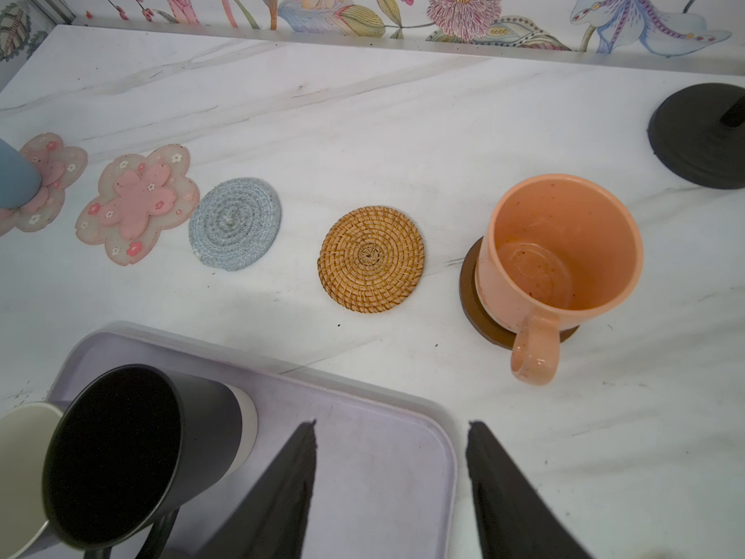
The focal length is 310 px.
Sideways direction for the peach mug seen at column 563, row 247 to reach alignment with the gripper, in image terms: left.
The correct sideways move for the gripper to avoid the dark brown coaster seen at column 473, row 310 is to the left.
